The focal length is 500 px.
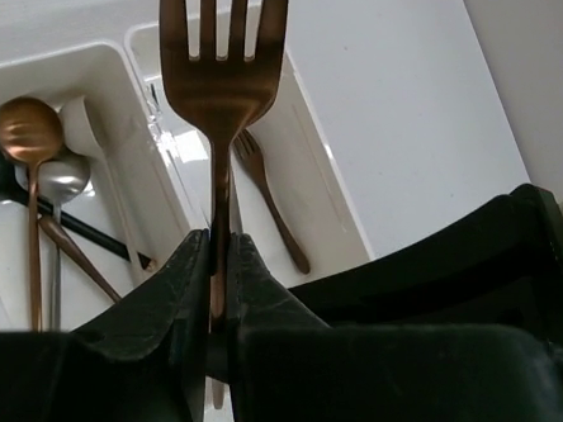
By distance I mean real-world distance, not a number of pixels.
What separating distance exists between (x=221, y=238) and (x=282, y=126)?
0.331 meters

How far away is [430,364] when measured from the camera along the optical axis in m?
0.034

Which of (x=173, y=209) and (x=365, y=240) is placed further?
(x=365, y=240)

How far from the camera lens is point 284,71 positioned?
0.429 metres

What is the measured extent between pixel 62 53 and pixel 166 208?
0.433ft

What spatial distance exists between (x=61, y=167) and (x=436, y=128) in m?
0.476

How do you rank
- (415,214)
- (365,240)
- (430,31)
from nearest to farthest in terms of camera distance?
1. (365,240)
2. (415,214)
3. (430,31)

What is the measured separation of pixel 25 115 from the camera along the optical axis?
342 mm

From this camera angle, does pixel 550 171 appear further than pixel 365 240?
Yes

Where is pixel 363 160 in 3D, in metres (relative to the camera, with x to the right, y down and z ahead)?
(0.093, -0.059, 0.579)

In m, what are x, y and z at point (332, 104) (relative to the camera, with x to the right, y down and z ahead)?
(0.057, -0.121, 0.564)

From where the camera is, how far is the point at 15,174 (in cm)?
36.1

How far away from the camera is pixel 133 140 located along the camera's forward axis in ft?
1.227

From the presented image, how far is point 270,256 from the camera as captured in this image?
0.487 metres

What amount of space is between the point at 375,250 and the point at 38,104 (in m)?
0.382

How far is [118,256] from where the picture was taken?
0.404 m

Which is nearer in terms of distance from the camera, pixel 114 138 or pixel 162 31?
pixel 162 31

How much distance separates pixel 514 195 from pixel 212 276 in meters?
0.094

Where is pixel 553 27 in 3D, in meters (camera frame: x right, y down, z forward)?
(0.356, -0.242, 0.669)

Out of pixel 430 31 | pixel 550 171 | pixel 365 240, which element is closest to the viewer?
pixel 365 240

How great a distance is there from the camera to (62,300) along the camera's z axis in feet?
1.232

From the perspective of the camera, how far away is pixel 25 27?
1.269ft

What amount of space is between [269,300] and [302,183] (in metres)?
0.379
